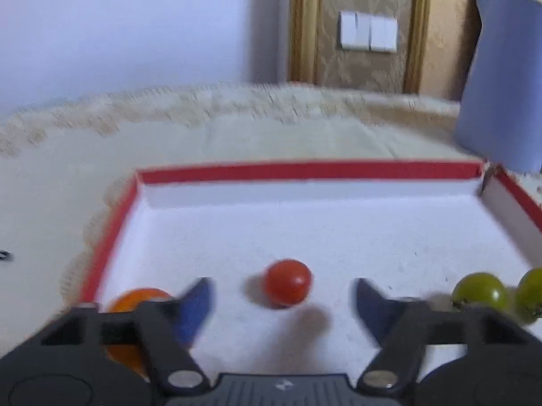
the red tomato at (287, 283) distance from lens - 17 centimeters
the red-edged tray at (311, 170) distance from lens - 25 centimeters
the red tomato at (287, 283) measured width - 3 centimeters
